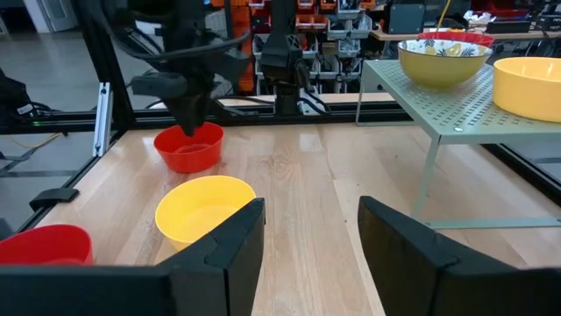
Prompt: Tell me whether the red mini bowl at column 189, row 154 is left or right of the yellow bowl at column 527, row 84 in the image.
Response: left

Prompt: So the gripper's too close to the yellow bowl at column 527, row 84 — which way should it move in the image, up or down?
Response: down

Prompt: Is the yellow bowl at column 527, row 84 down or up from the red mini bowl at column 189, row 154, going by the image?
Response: up

